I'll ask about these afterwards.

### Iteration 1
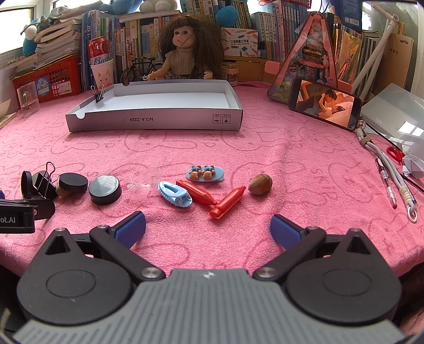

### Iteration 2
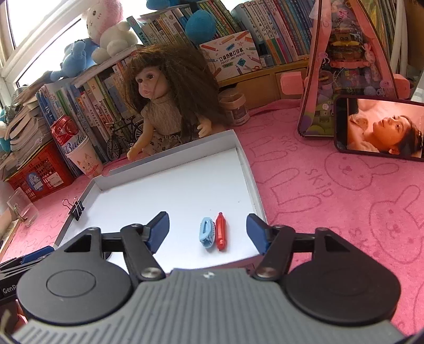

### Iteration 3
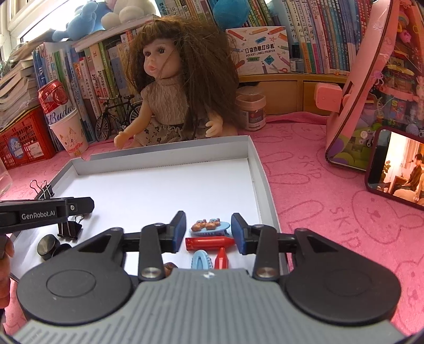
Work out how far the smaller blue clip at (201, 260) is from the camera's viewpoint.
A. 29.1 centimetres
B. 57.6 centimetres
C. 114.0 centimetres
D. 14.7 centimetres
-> D. 14.7 centimetres
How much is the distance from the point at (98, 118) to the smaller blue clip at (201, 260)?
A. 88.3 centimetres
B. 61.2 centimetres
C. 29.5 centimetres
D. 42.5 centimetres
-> D. 42.5 centimetres
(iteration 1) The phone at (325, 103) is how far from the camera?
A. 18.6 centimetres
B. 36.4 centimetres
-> B. 36.4 centimetres
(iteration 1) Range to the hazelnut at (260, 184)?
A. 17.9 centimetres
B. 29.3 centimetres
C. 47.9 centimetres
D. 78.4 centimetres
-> A. 17.9 centimetres
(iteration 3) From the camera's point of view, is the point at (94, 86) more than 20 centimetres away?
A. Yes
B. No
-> A. Yes
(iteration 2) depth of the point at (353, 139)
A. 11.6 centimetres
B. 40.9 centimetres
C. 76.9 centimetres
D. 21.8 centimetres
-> D. 21.8 centimetres
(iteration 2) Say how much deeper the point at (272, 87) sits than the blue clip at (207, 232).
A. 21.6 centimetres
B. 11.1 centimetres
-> A. 21.6 centimetres
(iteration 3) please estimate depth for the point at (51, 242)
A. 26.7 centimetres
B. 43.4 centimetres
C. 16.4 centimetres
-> C. 16.4 centimetres
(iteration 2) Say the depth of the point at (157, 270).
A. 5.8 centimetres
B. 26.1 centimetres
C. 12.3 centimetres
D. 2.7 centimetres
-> A. 5.8 centimetres
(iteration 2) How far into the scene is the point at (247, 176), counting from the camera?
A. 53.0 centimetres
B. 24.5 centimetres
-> B. 24.5 centimetres
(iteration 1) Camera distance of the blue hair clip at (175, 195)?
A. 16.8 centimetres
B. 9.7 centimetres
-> A. 16.8 centimetres
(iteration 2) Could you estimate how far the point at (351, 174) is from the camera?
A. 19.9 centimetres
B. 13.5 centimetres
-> A. 19.9 centimetres
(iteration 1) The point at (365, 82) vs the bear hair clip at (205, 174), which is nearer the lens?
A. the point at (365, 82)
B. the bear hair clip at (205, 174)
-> B. the bear hair clip at (205, 174)
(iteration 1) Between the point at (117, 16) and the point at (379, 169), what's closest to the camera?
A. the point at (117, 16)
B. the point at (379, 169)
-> B. the point at (379, 169)
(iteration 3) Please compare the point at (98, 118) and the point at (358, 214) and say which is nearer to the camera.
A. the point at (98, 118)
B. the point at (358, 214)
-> B. the point at (358, 214)
